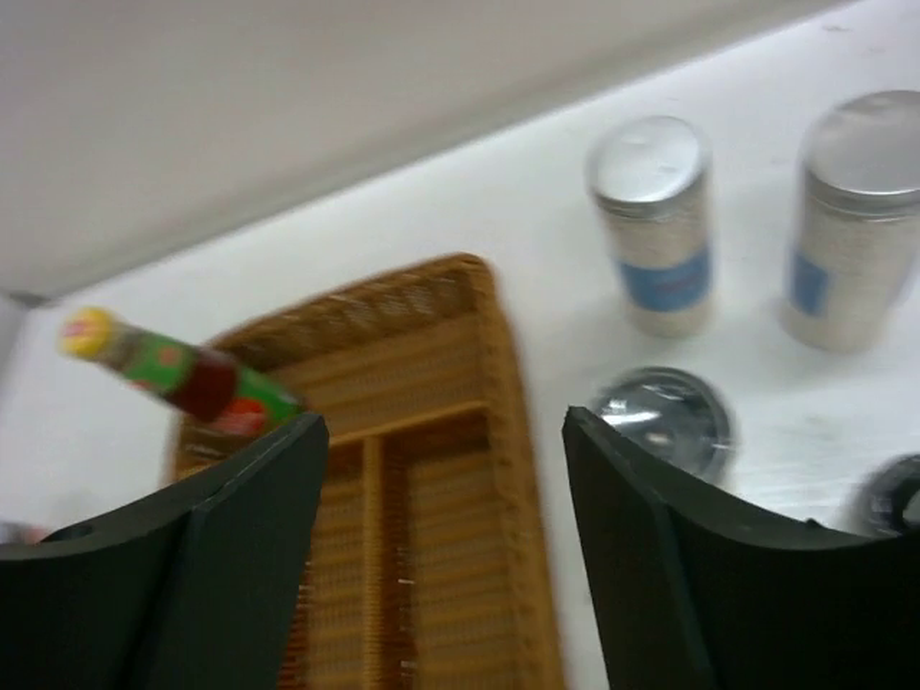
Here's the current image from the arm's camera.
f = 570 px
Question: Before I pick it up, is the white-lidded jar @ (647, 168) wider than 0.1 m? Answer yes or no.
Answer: no

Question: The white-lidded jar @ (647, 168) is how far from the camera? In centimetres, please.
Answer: About 28 cm from the camera.

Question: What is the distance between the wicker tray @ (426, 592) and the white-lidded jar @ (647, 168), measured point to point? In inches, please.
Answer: Just about 12 in.

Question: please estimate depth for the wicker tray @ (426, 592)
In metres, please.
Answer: Depth: 0.37 m.

